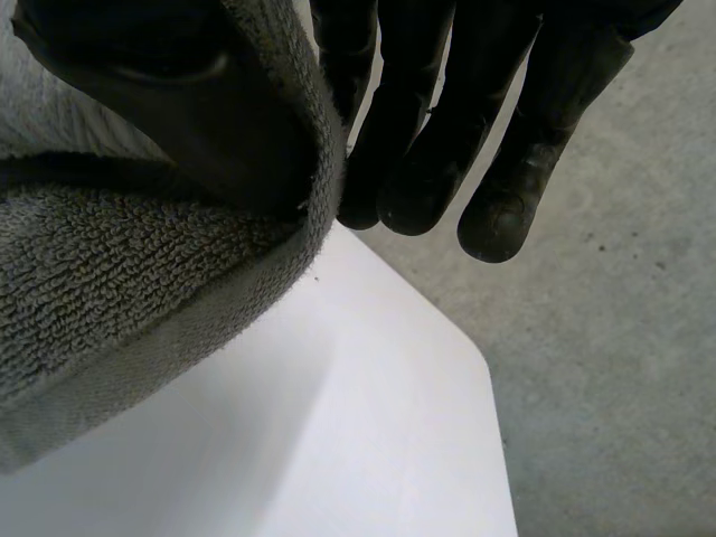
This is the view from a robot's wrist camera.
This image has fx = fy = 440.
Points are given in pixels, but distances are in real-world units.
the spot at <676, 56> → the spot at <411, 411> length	48 centimetres
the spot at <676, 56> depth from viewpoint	48 centimetres
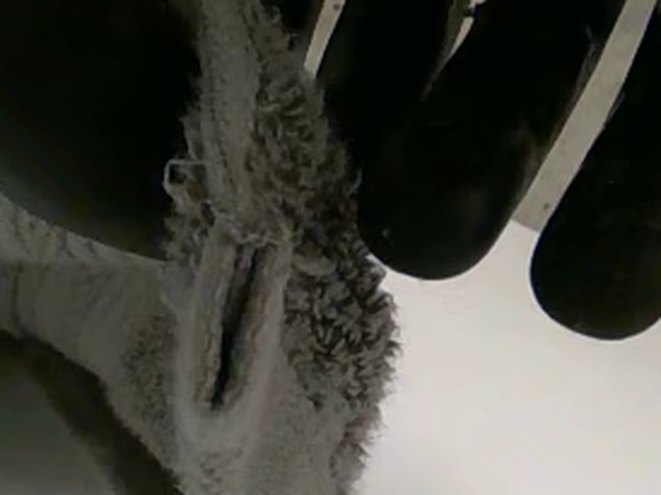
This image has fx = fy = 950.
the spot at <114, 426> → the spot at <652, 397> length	29 centimetres
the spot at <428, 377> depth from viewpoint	37 centimetres
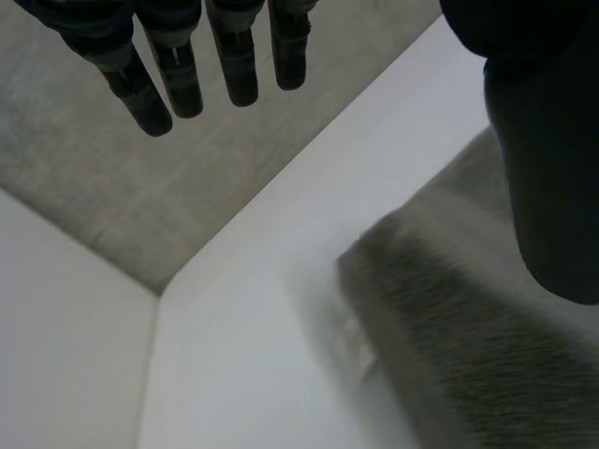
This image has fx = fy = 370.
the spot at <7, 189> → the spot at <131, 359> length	32 centimetres
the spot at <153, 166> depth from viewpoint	58 centimetres
